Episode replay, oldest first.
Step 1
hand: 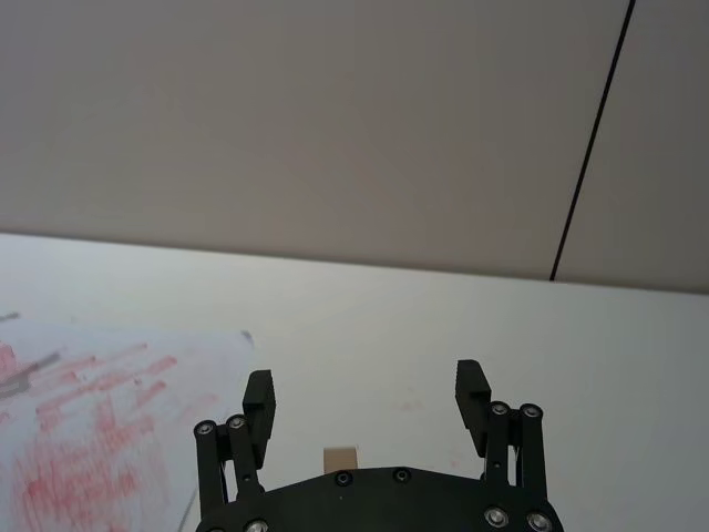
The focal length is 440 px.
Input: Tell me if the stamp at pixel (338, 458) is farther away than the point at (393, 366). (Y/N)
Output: N
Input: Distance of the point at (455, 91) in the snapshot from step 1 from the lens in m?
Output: 0.361
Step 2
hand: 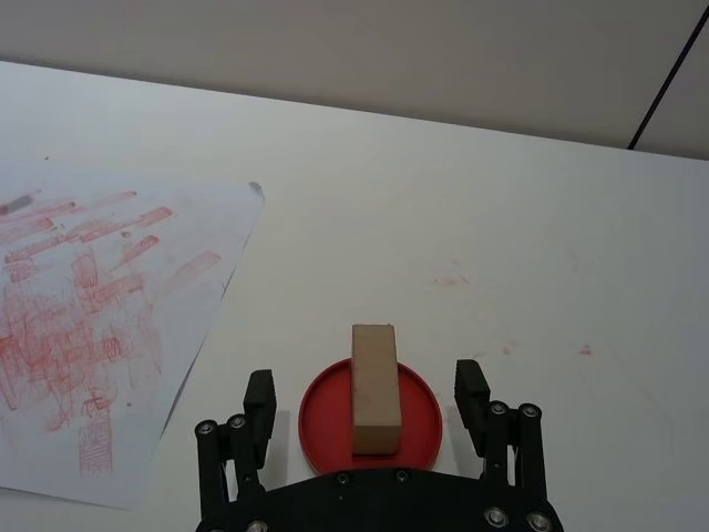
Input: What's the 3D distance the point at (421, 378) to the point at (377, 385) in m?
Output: 0.036
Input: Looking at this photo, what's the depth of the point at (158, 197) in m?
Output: 0.301
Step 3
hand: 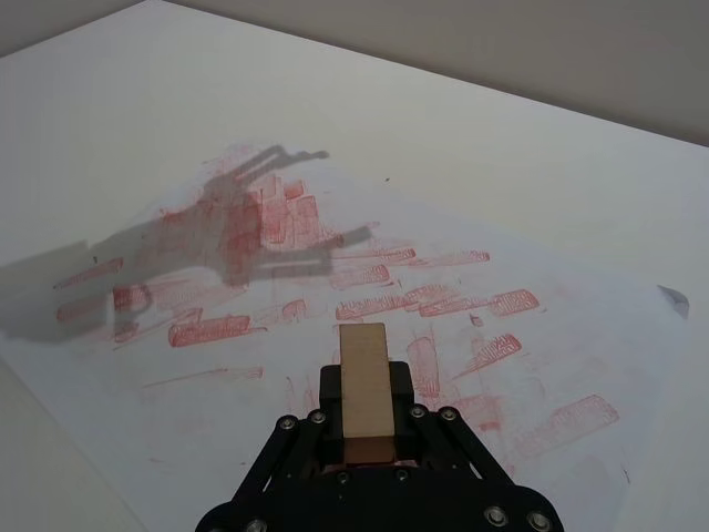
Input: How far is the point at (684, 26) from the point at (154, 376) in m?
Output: 0.337
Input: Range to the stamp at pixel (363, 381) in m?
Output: 0.152
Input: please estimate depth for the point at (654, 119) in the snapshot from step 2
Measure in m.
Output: 0.343
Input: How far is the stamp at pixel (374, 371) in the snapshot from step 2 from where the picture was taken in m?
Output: 0.182
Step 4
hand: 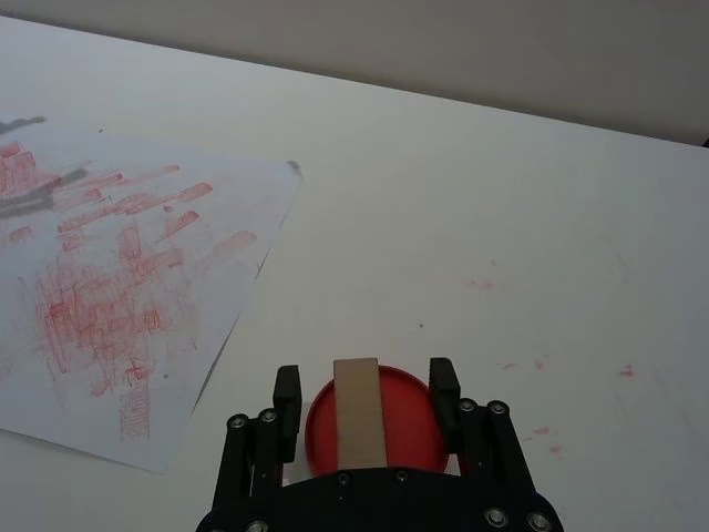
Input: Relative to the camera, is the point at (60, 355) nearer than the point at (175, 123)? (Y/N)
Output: Y
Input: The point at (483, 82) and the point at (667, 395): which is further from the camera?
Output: point at (483, 82)
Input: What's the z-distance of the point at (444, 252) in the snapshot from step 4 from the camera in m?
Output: 0.265
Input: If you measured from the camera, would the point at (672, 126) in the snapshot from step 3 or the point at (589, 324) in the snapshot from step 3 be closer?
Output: point at (589, 324) in the snapshot from step 3
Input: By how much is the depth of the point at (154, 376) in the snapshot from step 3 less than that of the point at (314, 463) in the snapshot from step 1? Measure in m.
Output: 0.075
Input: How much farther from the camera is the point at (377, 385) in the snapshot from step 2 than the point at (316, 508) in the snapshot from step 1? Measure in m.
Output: 0.075
